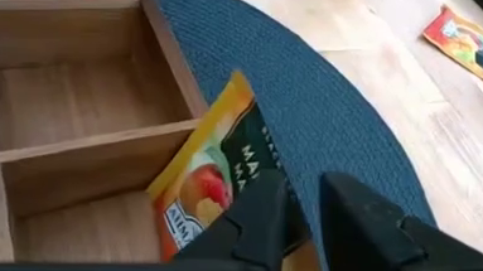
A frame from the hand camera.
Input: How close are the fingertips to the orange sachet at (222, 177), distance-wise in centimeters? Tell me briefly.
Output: Looks like 3.2 centimetres.
